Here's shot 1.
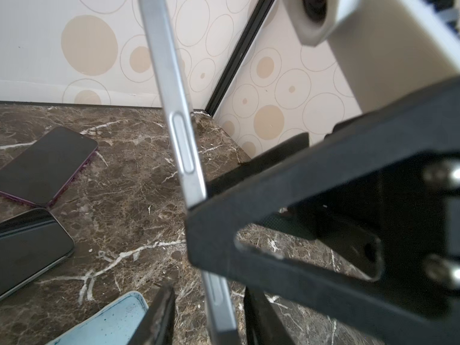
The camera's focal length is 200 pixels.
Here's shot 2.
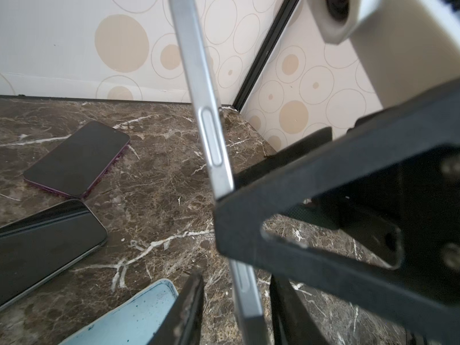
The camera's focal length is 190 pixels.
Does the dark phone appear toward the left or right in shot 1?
Left
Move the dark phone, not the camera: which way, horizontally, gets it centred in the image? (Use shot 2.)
Right
